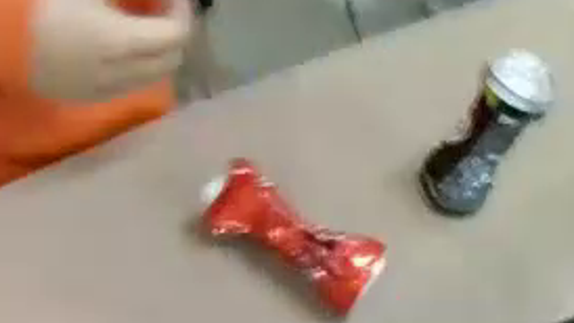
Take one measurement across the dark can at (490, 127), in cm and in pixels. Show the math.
Real size: about 13.6 cm
Edge pixels: (437, 210), (537, 57)
Size in pixels = sqrt((537 - 437)^2 + (210 - 57)^2) = 183 px
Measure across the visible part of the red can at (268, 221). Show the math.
Real size: about 11.8 cm
Edge pixels: (211, 184), (367, 285)
Size in pixels = sqrt((367 - 211)^2 + (285 - 184)^2) = 186 px
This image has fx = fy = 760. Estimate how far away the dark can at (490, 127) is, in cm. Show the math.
Depth = focal length * real size / size in pixels = 760 * 13.6 / 183 = 56.5 cm
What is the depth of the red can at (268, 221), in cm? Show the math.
Depth = focal length * real size / size in pixels = 760 * 11.8 / 186 = 48.2 cm
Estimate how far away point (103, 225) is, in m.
0.471
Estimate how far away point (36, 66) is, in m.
0.374
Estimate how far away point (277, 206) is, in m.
0.474
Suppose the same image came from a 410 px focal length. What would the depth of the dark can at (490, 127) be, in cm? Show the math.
Depth = focal length * real size / size in pixels = 410 * 13.6 / 183 = 30.5 cm
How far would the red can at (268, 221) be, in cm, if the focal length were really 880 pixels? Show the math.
Depth = focal length * real size / size in pixels = 880 * 11.8 / 186 = 55.8 cm
